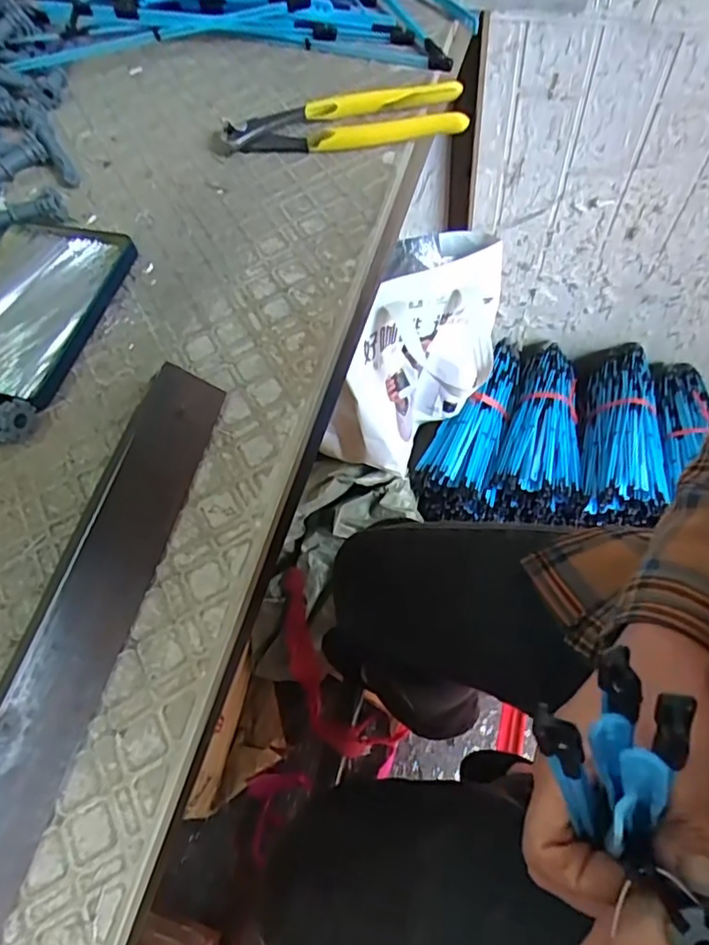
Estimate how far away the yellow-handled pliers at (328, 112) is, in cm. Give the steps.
Edges: (218, 140), (455, 101)
Physical size across the line of sight ≈ 16.6 cm
Size in the image = √((455 - 218)² + (140 - 101)²) = 240 px
Focal length ≈ 590 px
Depth = focal length · physical size / size in the image = 590 · 16.6 / 240 = 40.8 cm
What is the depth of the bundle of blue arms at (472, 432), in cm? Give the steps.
Edges: (500, 341), (454, 521)
Physical size across the line of sight ≈ 31.8 cm
Size in the image = √((500 - 454)² + (521 - 341)²) = 186 px
Depth = focal length · physical size / size in the image = 590 · 31.8 / 186 = 100.9 cm
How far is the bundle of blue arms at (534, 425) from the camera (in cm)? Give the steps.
Edges: (545, 345), (535, 523)
Physical size across the line of sight ≈ 29.9 cm
Size in the image = √((545 - 535)² + (523 - 345)²) = 178 px
Depth = focal length · physical size / size in the image = 590 · 29.9 / 178 = 99.1 cm
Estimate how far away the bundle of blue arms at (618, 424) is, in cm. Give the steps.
Edges: (620, 345), (627, 525)
Physical size across the line of sight ≈ 29.1 cm
Size in the image = √((627 - 620)² + (525 - 345)²) = 180 px
Depth = focal length · physical size / size in the image = 590 · 29.1 / 180 = 95.4 cm
